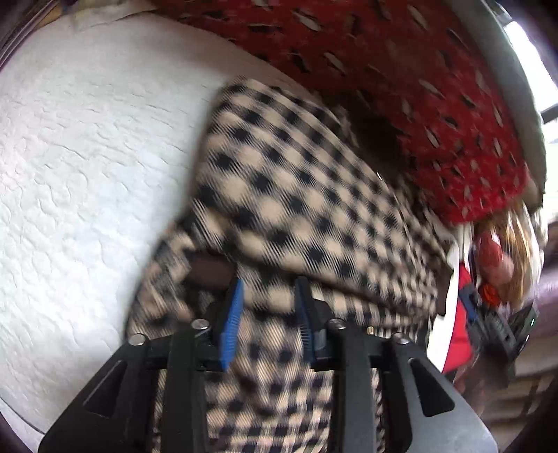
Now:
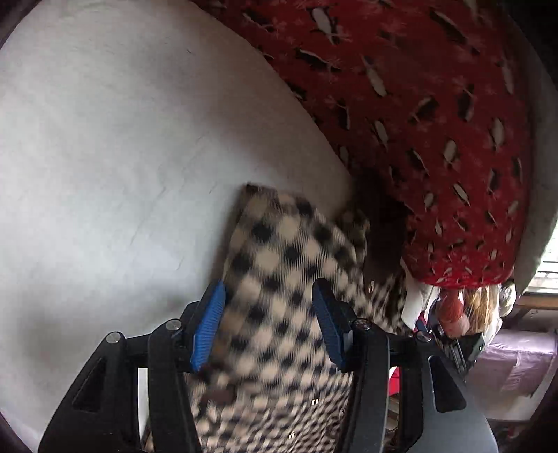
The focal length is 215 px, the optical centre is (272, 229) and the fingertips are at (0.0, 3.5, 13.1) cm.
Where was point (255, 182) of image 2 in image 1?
[227, 86]
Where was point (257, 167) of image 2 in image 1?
[227, 79]
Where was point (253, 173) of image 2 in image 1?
[224, 84]
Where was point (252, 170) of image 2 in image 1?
[222, 83]
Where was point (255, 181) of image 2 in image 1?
[227, 85]
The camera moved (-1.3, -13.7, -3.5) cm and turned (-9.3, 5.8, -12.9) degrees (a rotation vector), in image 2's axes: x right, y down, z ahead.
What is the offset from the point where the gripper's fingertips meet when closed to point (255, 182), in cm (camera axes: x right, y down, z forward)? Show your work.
Same point in image 1: (227, 86)
Lens distortion: too large to triangulate
Estimated depth ≈ 16.8 cm
Right of the camera = (x - centre x) * depth / focal length = (255 - 272) * 16.8 / 215 = -1.3 cm
Down from the camera = (y - centre y) * depth / focal length = (182 - 229) * 16.8 / 215 = -3.7 cm
Offset = (right, down, depth) - fingertips = (-1.3, -3.7, 16.8) - (0.0, 3.5, 13.1) = (-1.3, -7.2, 3.7) cm
Is that point where the fingertips would close? no
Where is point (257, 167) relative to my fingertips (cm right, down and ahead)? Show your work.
Same point in image 1: (227, 79)
Lens distortion: too large to triangulate
Estimated depth ≈ 16.9 cm
Right of the camera = (x - centre x) * depth / focal length = (257 - 272) * 16.9 / 215 = -1.2 cm
Down from the camera = (y - centre y) * depth / focal length = (167 - 229) * 16.9 / 215 = -4.9 cm
Offset = (right, down, depth) - fingertips = (-1.2, -4.9, 16.9) - (0.0, 3.5, 13.1) = (-1.2, -8.4, 3.8) cm
Is that point where the fingertips would close? no
